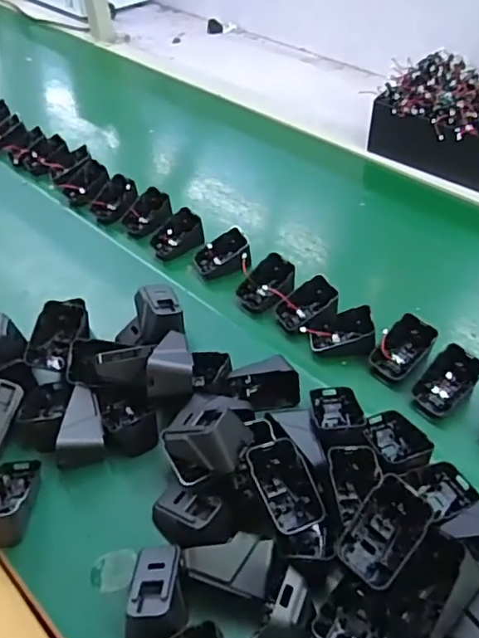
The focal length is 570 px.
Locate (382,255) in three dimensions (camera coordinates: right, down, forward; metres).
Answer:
(0.255, -0.113, 0.990)

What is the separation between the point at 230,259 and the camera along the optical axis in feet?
2.253

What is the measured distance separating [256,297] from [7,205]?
430 mm

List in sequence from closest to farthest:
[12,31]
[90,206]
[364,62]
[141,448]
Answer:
[141,448]
[90,206]
[364,62]
[12,31]

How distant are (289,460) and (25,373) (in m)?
0.277

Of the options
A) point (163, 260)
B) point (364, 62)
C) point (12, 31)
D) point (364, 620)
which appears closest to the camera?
point (364, 620)

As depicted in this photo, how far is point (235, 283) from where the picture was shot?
682 millimetres

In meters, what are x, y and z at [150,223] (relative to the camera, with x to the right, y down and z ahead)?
(-0.119, -0.130, 0.767)

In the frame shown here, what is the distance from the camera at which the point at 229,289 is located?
68.3 centimetres

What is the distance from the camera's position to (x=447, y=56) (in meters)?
0.843

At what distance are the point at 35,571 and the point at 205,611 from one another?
14.0cm

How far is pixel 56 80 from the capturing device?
165.7 cm

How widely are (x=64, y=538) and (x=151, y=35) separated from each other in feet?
3.824

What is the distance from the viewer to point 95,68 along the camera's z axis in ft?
5.150

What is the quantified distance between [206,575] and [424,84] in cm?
71.5

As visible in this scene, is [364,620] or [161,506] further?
[161,506]

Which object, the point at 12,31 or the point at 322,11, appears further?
the point at 12,31

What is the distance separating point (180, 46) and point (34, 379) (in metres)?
0.943

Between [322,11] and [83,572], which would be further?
[322,11]

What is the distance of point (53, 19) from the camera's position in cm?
144.5

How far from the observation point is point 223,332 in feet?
2.164

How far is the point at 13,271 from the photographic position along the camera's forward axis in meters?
0.755

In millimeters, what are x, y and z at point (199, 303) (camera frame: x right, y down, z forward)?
(-47, -20, 682)
